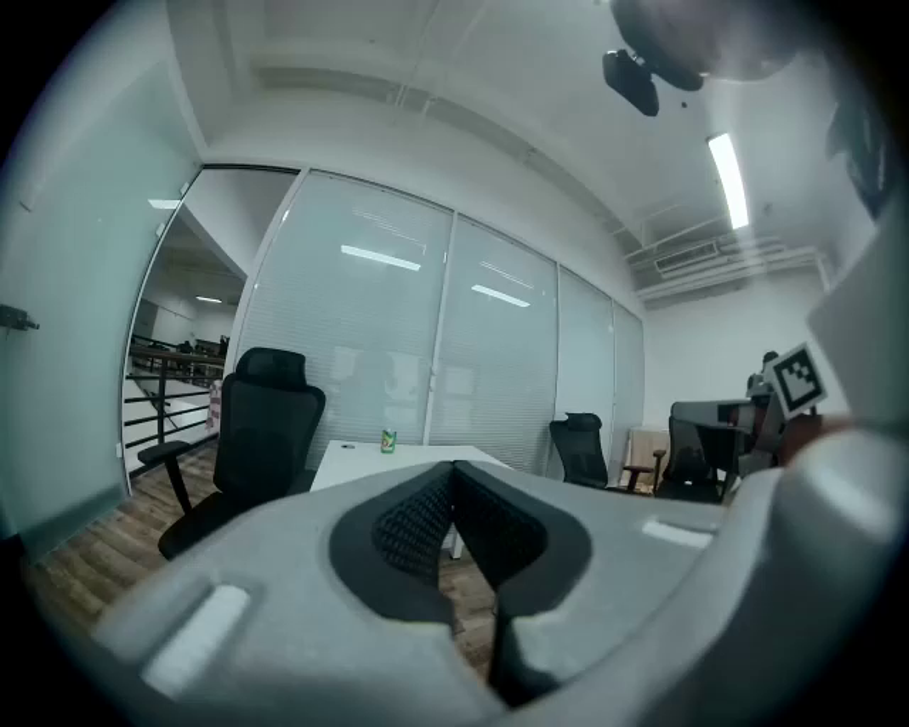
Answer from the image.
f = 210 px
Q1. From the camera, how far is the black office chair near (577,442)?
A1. Around 1.504 meters.

